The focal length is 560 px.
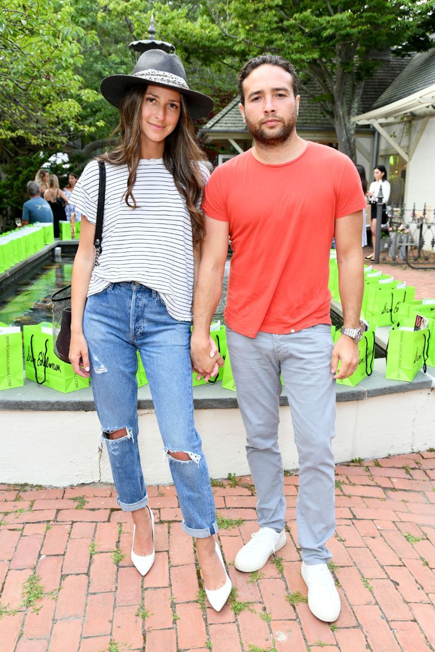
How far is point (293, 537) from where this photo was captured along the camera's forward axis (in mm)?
2725

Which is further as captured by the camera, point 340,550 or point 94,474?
point 94,474

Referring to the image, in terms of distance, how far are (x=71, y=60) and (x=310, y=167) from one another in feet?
22.9

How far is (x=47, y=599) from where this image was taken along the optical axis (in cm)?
232

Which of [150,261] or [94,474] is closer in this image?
[150,261]

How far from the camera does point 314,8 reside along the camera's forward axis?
12.6 metres

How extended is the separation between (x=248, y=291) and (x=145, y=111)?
2.67 ft

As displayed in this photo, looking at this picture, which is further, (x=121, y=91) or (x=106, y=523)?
(x=106, y=523)

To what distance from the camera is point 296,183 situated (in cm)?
215

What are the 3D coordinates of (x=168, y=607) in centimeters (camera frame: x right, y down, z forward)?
(-20, 115, 229)

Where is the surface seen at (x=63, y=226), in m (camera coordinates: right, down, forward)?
(-3.13, -2.02, 11.42)

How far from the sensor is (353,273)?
223cm

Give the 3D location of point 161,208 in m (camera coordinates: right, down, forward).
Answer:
(-0.22, -0.45, 2.17)

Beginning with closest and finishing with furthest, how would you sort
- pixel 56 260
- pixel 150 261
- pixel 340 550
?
pixel 150 261, pixel 340 550, pixel 56 260

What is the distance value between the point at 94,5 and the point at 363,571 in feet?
77.0

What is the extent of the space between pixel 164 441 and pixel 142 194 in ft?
3.18

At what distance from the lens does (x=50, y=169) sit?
1975cm

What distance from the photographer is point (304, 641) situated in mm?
2123

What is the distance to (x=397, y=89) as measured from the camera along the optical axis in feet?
52.0

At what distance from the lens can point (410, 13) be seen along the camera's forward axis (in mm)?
12883

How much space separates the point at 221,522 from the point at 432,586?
1.01 meters

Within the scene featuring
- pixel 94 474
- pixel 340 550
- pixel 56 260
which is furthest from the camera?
pixel 56 260

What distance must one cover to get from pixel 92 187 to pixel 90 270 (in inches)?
13.0
